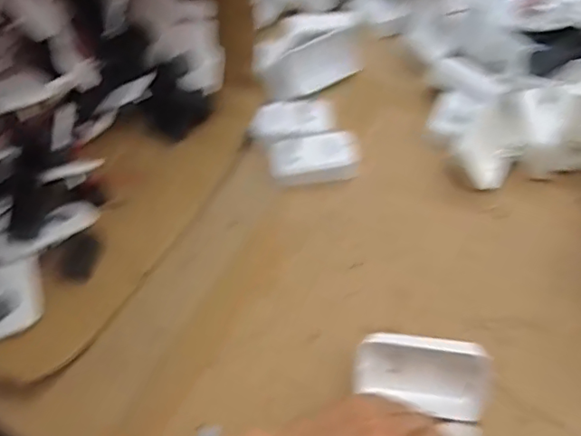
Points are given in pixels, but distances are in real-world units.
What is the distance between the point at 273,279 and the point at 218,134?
21.2cm

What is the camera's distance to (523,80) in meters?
0.628

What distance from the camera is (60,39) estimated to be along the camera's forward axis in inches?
21.85

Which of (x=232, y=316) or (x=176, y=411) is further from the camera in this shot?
(x=232, y=316)

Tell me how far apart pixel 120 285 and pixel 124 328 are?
0.166 ft

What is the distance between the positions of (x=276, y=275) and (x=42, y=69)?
0.354 meters

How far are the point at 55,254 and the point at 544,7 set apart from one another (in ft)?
2.081

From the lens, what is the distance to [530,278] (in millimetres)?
494

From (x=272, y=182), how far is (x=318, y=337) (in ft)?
0.628

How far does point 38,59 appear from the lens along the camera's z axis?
59.1 centimetres

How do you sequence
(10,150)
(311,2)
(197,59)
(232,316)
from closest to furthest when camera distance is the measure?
(232,316), (10,150), (197,59), (311,2)

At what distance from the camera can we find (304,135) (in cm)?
60.6

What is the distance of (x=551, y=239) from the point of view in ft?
1.706

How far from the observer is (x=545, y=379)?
0.432 meters

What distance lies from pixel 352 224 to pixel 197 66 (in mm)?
271

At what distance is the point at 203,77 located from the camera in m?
0.645

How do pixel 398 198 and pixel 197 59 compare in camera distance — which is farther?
pixel 197 59

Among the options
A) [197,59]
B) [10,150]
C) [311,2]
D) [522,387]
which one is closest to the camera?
[522,387]

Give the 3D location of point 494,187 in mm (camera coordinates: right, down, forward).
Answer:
(213, -31, 565)

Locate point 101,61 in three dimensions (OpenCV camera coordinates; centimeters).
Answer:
(-21.8, -18.1, 62.1)

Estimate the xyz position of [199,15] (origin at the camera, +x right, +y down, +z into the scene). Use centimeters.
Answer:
(-10.6, -23.4, 62.7)

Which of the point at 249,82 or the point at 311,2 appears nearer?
the point at 249,82

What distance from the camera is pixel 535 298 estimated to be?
18.91 inches
